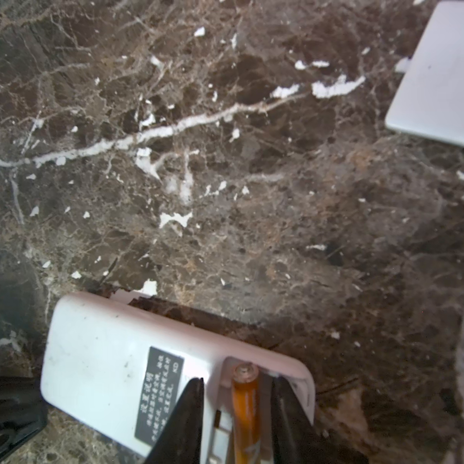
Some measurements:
**Question:** If a pan meant to centre the remote control located at (108, 362) went the wrong way, which edge of the view would the remote control located at (108, 362) drift toward, left or right?
**Answer:** left

**Question:** Does nudging the remote control located at (108, 362) on its left side, as the camera sees it, move it farther or closer, relative to the battery located at (244, 405)?
**Answer:** closer

